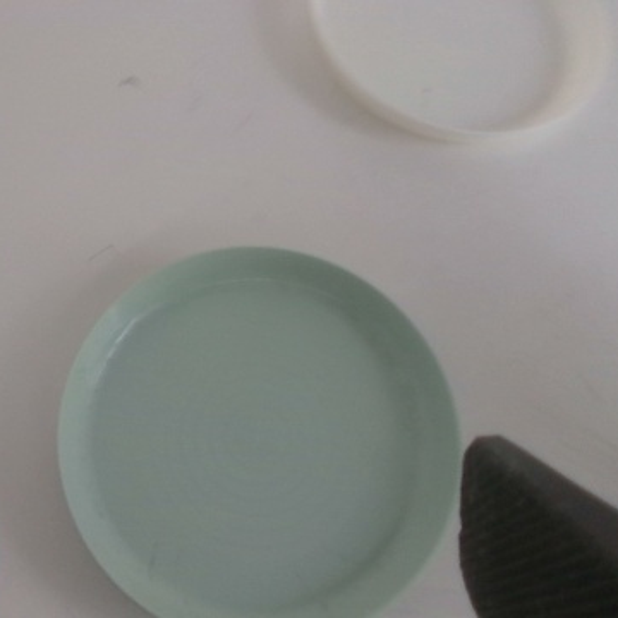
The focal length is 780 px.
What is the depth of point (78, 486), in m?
0.352
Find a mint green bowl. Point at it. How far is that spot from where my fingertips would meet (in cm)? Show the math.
Where the fingertips would meet: at (237, 499), depth: about 11.9 cm
Mint green bowl: at (260, 435), depth: about 38.1 cm
Forward = object depth - fingertip depth = 38.1 - 11.9 = 26.2 cm
Right of the fingertips: about 2.0 cm
Down from the fingertips: about 3.2 cm
Distance = sqrt(forward^2 + right^2 + down^2) = sqrt(26.2^2 + 2.0^2 + 3.2^2) = 26.5 cm
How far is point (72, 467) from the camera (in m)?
0.354
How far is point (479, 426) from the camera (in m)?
0.396
